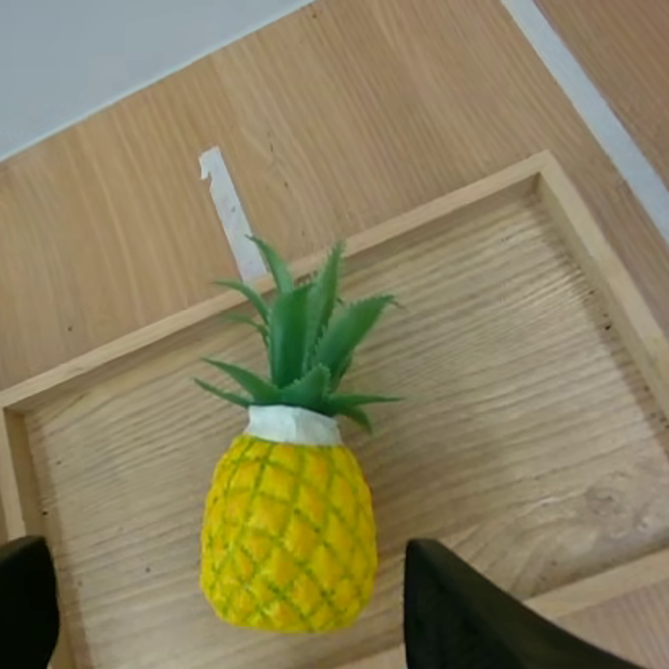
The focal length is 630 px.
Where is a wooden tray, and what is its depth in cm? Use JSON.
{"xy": [552, 445], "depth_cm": 23.1}
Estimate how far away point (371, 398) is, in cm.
20.6
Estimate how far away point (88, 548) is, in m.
0.265
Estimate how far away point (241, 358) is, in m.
0.271
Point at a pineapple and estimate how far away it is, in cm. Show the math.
Location: (289, 556)
Opposite edges: (281, 631), (301, 282)
Apparent size = √((301 − 281)² + (631 − 282)²) = 350 px
Real size ≈ 10.9 cm
Depth = focal length × real size ÷ apparent size = 630 × 10.9 ÷ 350 = 19.6 cm
